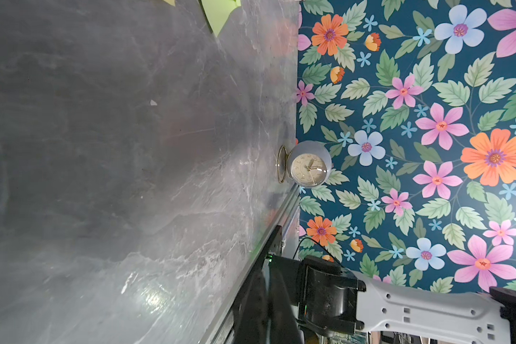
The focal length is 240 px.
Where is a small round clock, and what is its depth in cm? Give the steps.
Position in the image: (305, 163)
Opposite edges: (303, 141), (306, 187)
Apparent span = √((306 − 303)² + (187 − 141)²) = 46 px
Physical span ≈ 8.7 cm
Distance from the camera = focal length × physical span ÷ apparent span = 240 × 8.7 ÷ 46 = 45.4 cm
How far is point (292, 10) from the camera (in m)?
0.485
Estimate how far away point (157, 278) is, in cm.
18.1
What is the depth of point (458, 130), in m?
0.547
